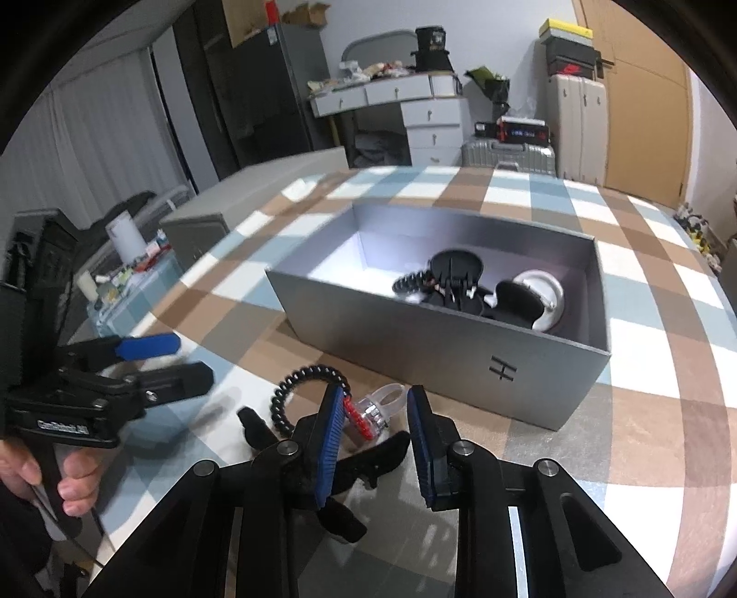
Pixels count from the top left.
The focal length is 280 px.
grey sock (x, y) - Not in the image
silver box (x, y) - <414, 331>
